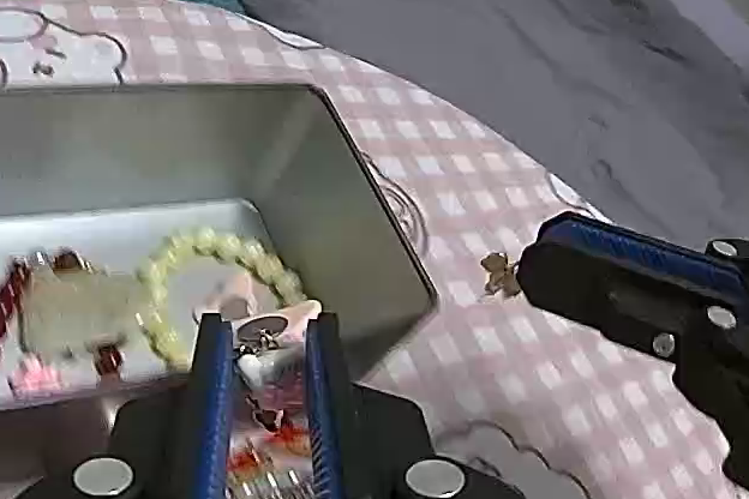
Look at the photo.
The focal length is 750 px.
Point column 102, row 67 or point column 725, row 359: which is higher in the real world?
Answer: point column 725, row 359
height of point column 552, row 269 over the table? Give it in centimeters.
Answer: 11.6
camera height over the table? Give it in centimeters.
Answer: 21.5
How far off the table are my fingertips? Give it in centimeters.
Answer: 10.6
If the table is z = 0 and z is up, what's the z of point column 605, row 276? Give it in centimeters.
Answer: 12.4
